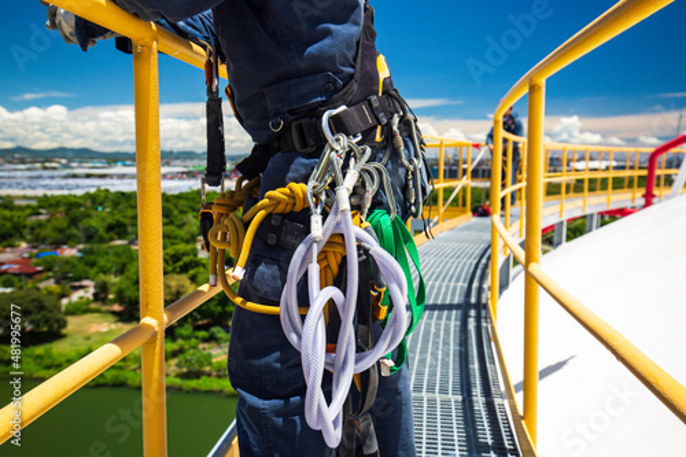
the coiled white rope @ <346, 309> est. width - 0.24 m
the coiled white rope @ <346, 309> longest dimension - 0.47 m
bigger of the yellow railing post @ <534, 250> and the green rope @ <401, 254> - The yellow railing post
